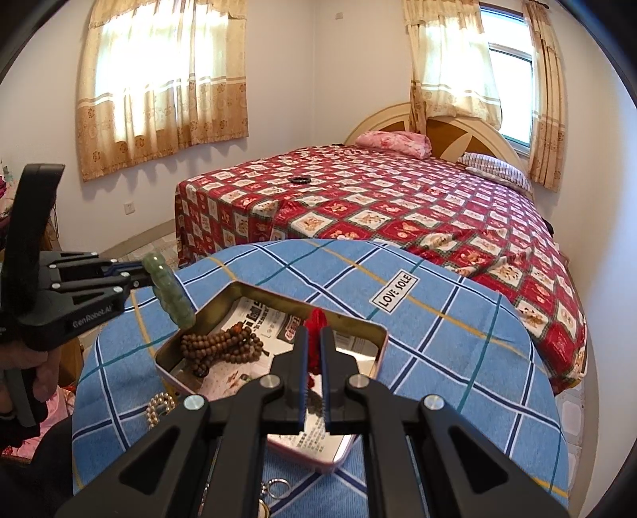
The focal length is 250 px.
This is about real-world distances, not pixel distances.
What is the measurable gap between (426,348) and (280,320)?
0.183 meters

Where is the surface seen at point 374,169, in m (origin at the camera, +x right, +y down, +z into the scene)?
(0.322, -0.517, 1.128)

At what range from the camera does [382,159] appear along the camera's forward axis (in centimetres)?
142.1

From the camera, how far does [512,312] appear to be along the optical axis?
28.0 centimetres

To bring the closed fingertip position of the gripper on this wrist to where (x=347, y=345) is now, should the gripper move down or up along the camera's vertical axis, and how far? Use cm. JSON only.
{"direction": "down", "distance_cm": 4.7}

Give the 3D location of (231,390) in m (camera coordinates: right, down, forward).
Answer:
(-0.082, 0.123, 0.222)

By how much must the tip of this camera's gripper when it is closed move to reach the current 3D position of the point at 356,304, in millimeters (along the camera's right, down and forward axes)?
(61, 7, 193)

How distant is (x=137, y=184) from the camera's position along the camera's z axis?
1.450 metres

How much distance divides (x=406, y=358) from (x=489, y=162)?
6.211ft

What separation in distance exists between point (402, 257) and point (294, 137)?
2.521 meters

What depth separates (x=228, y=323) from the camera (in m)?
0.296

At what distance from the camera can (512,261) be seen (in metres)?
0.406

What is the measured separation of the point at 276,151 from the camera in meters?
2.340

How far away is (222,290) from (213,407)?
0.233 meters

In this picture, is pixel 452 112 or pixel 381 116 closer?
pixel 452 112

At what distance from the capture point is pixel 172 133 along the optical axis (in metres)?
1.422

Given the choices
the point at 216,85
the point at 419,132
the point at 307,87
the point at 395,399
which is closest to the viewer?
the point at 395,399

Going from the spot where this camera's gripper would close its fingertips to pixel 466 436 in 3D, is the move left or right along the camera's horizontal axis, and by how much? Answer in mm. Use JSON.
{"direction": "right", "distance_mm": 41}

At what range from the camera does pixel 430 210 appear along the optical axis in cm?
65.1

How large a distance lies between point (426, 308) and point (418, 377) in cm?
11.3

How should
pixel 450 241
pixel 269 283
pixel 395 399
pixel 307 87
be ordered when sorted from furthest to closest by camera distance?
1. pixel 307 87
2. pixel 450 241
3. pixel 269 283
4. pixel 395 399

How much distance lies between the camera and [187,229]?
3.808ft

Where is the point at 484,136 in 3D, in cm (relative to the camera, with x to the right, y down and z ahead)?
(146.3, -114.7, 142.8)

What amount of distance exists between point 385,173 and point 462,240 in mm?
706

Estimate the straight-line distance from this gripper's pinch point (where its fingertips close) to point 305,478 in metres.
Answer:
0.139

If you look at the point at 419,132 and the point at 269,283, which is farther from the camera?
the point at 419,132
